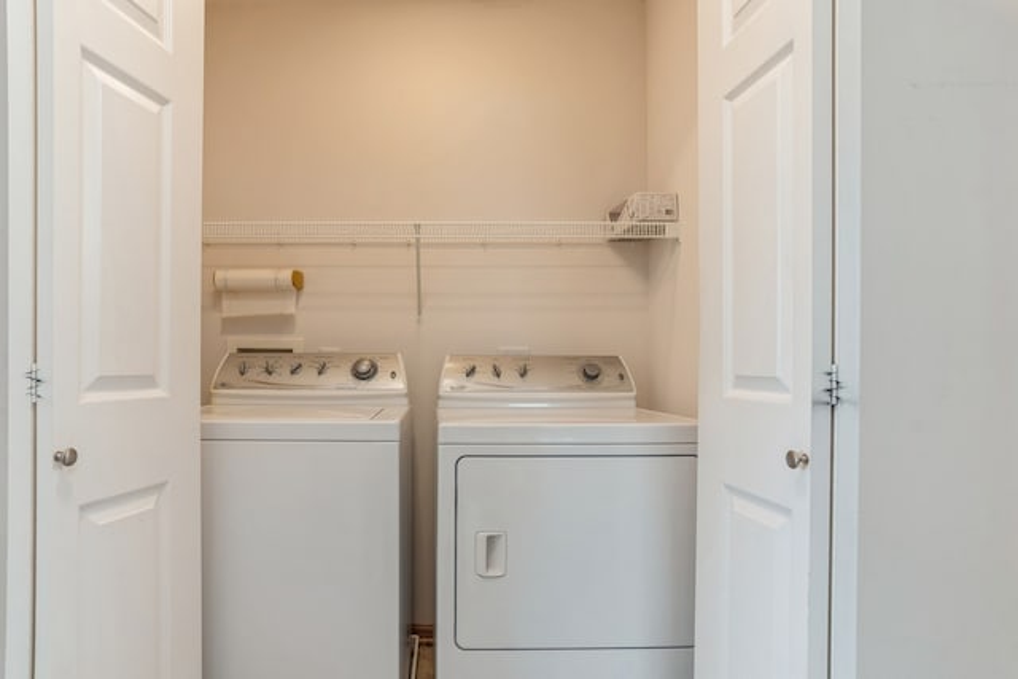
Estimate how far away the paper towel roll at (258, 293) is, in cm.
221.0
